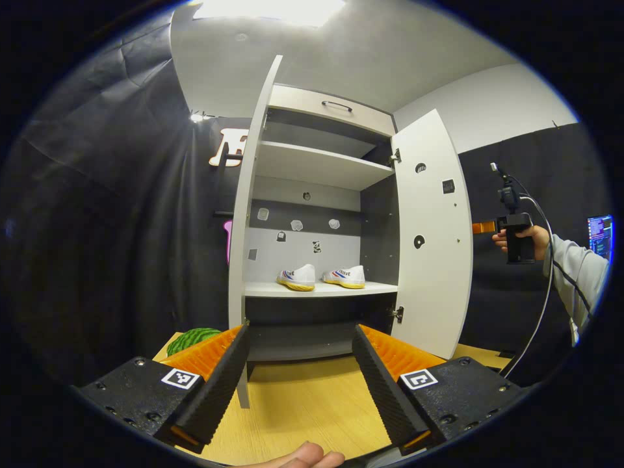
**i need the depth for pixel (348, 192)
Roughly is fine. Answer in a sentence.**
Pixel (348, 192) has a depth from the camera of 0.84 m.

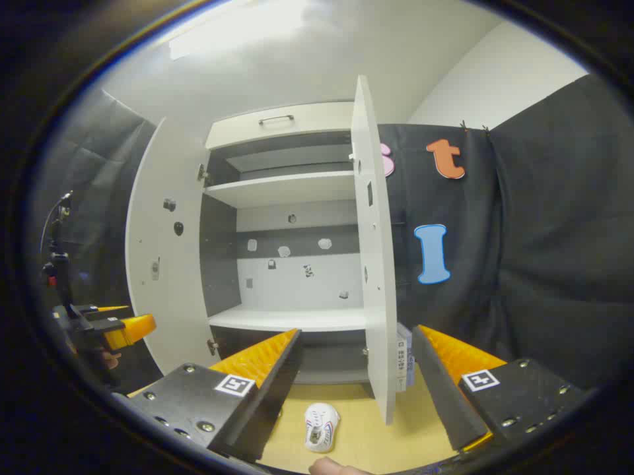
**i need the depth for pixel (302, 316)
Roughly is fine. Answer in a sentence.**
Pixel (302, 316) has a depth from the camera of 0.61 m.

